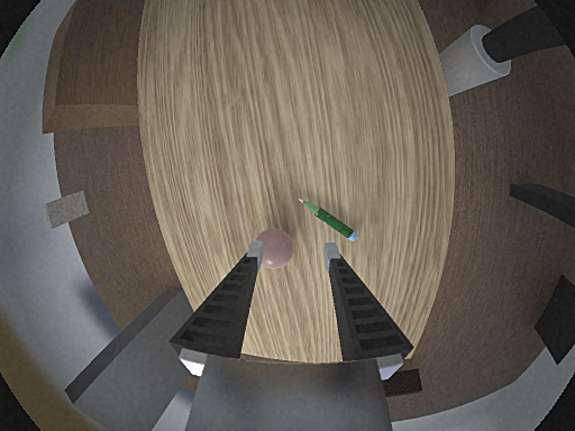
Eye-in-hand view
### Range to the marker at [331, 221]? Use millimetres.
From where the picture was taken, the marker at [331, 221] is about 265 mm away.

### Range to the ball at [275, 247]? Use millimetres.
From where the picture was taken, the ball at [275, 247] is about 253 mm away.

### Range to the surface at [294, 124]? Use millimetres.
From where the picture was taken, the surface at [294, 124] is about 247 mm away.

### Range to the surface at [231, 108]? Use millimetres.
From where the picture was taken, the surface at [231, 108] is about 257 mm away.

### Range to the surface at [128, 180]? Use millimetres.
From where the picture was taken, the surface at [128, 180] is about 1413 mm away.

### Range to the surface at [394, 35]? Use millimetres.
From where the picture was taken, the surface at [394, 35] is about 171 mm away.

